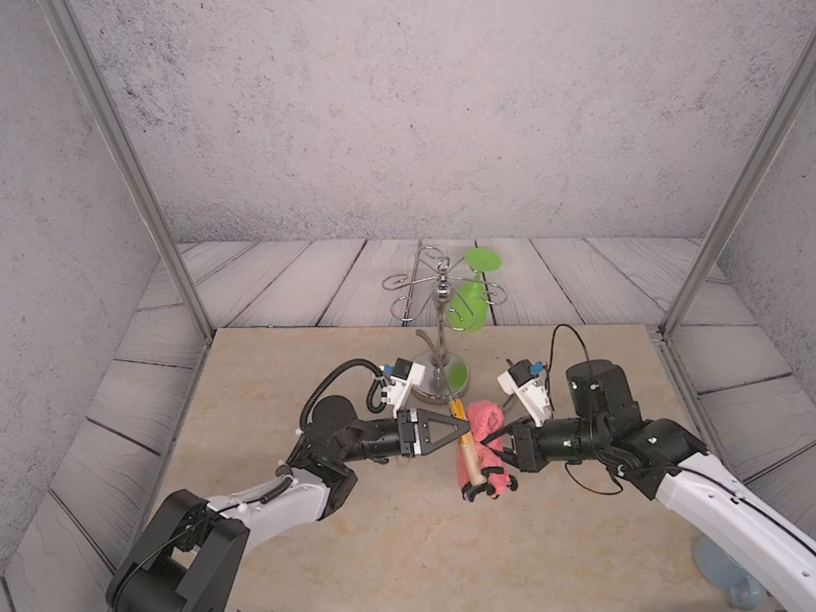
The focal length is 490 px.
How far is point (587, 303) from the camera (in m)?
1.227
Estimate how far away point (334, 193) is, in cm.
100.0
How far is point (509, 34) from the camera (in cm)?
79.2
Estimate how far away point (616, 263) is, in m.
1.135
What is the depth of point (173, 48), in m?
0.802
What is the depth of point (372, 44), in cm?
80.2
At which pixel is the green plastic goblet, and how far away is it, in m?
(471, 297), 1.005 m
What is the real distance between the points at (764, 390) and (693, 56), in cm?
62.0
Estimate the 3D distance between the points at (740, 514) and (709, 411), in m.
0.744
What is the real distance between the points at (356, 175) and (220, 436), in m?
0.615
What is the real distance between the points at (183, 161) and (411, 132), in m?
0.444
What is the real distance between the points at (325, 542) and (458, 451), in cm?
34.3
